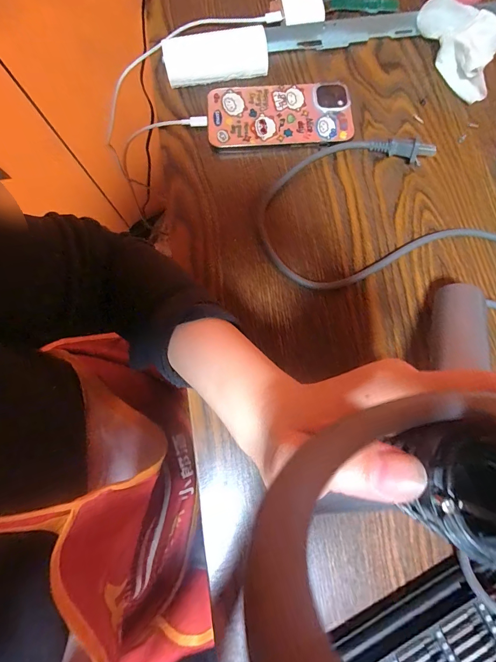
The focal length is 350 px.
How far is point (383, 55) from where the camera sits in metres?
0.329

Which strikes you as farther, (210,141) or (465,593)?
(210,141)

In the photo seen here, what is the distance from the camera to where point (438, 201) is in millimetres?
317

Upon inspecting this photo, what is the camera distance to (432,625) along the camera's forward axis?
0.263 m

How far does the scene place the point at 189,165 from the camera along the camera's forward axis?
32.4cm

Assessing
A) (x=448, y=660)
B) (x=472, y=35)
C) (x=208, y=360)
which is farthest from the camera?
(x=472, y=35)

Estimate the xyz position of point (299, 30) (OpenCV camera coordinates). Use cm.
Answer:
(5.4, -32.0, 32.1)

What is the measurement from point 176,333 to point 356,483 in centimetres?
14.1

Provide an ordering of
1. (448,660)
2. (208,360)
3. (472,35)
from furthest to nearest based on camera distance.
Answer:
(472,35) > (448,660) > (208,360)

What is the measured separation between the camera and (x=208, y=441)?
29.4 cm

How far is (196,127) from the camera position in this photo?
32.6 cm

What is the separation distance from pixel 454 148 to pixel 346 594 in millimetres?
395

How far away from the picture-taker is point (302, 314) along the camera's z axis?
0.304 metres

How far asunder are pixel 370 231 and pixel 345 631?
30.7cm

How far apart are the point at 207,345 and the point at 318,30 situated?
1.172ft

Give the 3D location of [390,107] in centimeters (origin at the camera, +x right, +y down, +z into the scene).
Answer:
(14.4, -23.1, 32.0)

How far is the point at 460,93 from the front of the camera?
1.051 feet

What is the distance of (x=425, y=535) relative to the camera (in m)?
0.282

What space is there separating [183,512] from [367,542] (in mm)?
201

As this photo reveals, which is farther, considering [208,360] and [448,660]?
[448,660]

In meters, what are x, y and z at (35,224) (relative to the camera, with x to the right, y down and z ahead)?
(-0.152, -0.080, 0.240)

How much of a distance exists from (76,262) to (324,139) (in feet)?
0.826

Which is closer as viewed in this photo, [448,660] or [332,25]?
[448,660]
